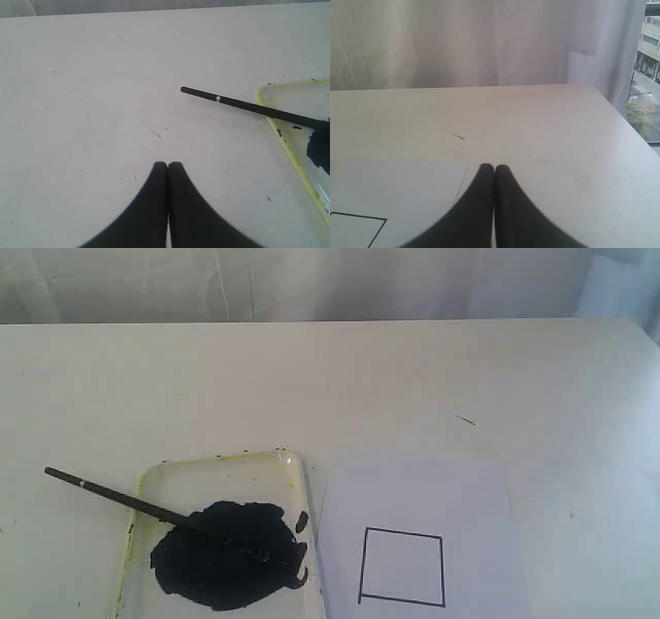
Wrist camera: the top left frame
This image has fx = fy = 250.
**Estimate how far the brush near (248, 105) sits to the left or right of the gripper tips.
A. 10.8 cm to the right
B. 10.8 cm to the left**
A.

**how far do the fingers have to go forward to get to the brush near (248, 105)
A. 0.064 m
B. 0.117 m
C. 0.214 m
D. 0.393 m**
C.

